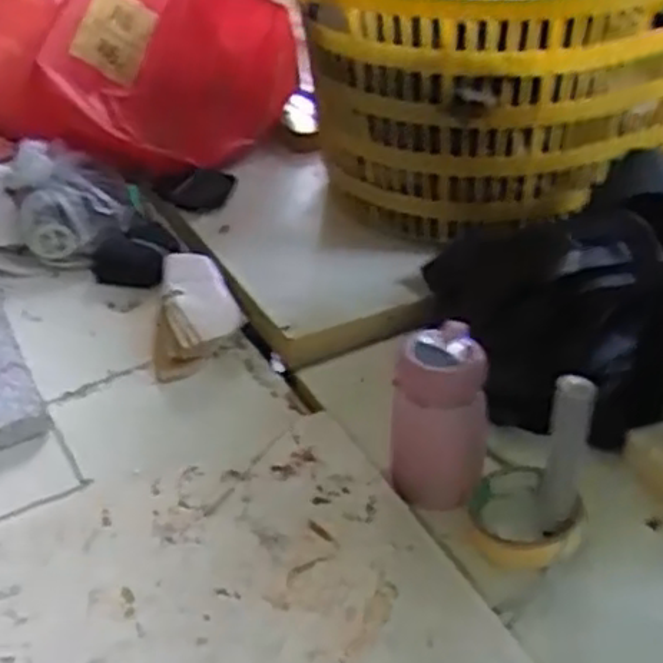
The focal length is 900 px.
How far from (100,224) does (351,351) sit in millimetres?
377

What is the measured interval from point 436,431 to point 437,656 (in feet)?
0.561

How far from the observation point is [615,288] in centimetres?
78.9

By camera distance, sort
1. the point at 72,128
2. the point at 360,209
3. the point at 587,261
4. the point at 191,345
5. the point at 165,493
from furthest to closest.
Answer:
the point at 72,128 > the point at 360,209 > the point at 191,345 > the point at 587,261 > the point at 165,493

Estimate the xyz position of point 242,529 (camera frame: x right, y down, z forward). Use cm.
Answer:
(-6.8, 15.1, 69.1)

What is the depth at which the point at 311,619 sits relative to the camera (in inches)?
24.66

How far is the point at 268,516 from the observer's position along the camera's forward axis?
69.9cm

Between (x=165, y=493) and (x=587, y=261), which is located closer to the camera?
(x=165, y=493)

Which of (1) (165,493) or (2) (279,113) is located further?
(2) (279,113)

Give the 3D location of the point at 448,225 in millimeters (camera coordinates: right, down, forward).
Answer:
(126, -114, 970)

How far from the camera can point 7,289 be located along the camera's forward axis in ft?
3.502

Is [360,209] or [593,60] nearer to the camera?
[593,60]

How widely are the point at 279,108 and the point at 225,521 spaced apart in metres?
0.687

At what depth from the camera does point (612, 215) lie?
0.835 meters

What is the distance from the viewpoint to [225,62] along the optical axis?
3.897 feet

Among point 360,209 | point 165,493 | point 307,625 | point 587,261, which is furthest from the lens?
point 360,209

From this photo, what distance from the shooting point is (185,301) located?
3.089ft

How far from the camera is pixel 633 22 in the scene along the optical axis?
82.4 cm

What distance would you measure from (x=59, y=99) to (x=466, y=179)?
0.563 m

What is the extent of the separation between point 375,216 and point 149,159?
33.4 centimetres

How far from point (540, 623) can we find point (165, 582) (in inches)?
10.50

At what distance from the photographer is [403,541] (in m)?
0.676

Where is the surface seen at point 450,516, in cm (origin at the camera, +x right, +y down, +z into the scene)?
(9.4, 14.6, 71.6)
